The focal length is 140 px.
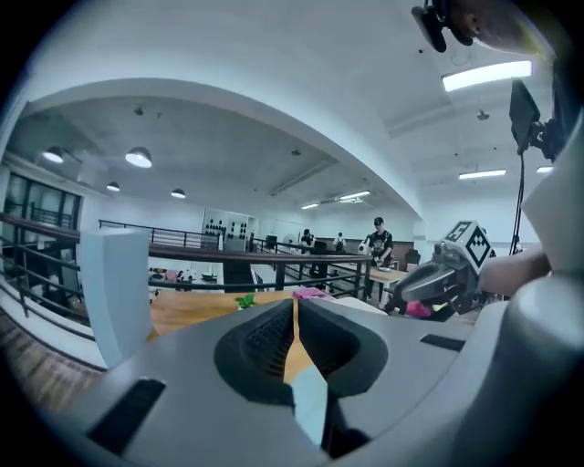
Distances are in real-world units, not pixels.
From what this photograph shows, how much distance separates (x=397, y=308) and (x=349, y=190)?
498.1 centimetres

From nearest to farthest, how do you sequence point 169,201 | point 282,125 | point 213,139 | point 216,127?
point 282,125 < point 216,127 < point 213,139 < point 169,201

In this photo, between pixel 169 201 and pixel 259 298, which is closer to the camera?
pixel 259 298

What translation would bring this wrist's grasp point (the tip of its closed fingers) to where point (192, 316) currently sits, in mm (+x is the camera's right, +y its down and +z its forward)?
(-406, 287, 316)

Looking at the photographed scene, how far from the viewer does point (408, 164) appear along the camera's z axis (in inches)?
104.92

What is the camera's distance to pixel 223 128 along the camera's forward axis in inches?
96.65

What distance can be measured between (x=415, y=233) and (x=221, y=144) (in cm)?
630.6

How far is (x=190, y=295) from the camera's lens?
577 mm

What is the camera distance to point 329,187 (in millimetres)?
5160

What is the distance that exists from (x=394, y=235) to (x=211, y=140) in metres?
6.310

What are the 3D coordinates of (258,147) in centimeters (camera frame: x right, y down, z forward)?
(-88.9, -220.4, 322.2)

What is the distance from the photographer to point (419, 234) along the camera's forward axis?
3432 mm

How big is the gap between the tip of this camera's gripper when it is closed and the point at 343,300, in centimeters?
68.6

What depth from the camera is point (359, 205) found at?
5338 mm

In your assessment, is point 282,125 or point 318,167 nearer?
point 282,125

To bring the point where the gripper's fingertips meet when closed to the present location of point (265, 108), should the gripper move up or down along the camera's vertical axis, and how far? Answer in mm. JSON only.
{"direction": "up", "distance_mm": 1048}

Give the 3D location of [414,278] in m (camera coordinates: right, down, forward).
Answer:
(0.218, 0.085, 0.190)

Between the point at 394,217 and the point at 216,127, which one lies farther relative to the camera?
the point at 394,217

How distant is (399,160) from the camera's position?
2.325 m

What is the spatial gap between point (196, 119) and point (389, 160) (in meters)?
3.931

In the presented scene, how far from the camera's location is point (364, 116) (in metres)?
1.662

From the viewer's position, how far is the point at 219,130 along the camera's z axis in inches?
99.50

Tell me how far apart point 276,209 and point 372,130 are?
4847mm

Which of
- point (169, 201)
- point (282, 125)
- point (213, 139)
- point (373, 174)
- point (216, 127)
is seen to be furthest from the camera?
point (169, 201)

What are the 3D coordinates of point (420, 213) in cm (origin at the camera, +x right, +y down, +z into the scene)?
(364.6, -49.5, 307.9)

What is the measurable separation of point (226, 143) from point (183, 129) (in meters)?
1.133

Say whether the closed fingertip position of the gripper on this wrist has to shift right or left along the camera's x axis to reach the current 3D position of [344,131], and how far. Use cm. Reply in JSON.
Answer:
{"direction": "right", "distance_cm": 59.5}
